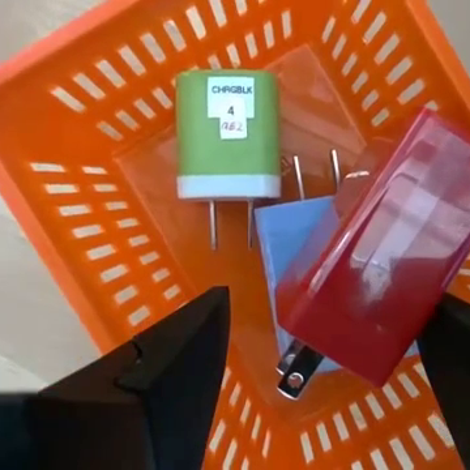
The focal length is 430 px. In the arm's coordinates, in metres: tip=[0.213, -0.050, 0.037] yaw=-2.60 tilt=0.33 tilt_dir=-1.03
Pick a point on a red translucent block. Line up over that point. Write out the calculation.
Red translucent block: at (393, 248)
Where the gripper would land: (328, 304)
Gap right in the picture ≈ 0.011 m
Gap up in the picture ≈ 0.016 m
Picture right, in the arm's axes = (cos(yaw), sin(yaw)) = (cos(-2.60), sin(-2.60)) = (-0.857, -0.516)
Picture up, in the arm's axes = (-sin(yaw), cos(yaw)) = (0.516, -0.857)
Move = gap right × picture right + gap up × picture up = 0.011 × (-0.857, -0.516) + 0.016 × (0.516, -0.857) = (-0.001, -0.019) m
New position = tip + move = (0.213, -0.050) + (-0.001, -0.019) = (0.212, -0.069) m
Length of the move = √((-0.001)² + (-0.019)²) = 0.019 m
Lined up before the move (within 0.02 m)? 0.019 < 0.02, so yes
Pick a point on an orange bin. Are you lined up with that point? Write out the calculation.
Orange bin: at (29, 92)
Where the gripper would land: (328, 304)
Gap right in the picture ≈ -0.076 m
Gap up in the picture ≈ 0.054 m
Picture right, in the arm's axes = (cos(yaw), sin(yaw)) = (cos(-2.60), sin(-2.60)) = (-0.857, -0.516)
Picture up, in the arm's axes = (-sin(yaw), cos(yaw)) = (0.516, -0.857)
Move = gap right × picture right + gap up × picture up = -0.076 × (-0.857, -0.516) + 0.054 × (0.516, -0.857) = (0.093, -0.007) m
New position = tip + move = (0.213, -0.050) + (0.093, -0.007) = (0.306, -0.057) m
Length of the move = √(0.093² + (-0.007)²) = 0.093 m
Lined up (within 0.02 m)? 0.093 ≥ 0.02, so no
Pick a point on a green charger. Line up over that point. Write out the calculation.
Green charger: at (219, 136)
Where the gripper would land: (328, 304)
Gap right in the picture ≈ -0.030 m
Gap up in the picture ≈ 0.046 m
Picture right, in the arm's axes = (cos(yaw), sin(yaw)) = (cos(-2.60), sin(-2.60)) = (-0.857, -0.516)
Picture up, in the arm's axes = (-sin(yaw), cos(yaw)) = (0.516, -0.857)
Move = gap right × picture right + gap up × picture up = -0.030 × (-0.857, -0.516) + 0.046 × (0.516, -0.857) = (0.049, -0.024) m
New position = tip + move = (0.213, -0.050) + (0.049, -0.024) = (0.262, -0.074) m
Length of the move = √(0.049² + (-0.024)²) = 0.055 m
Lined up before the move (within 0.02 m)? 0.055 ≥ 0.02, so no
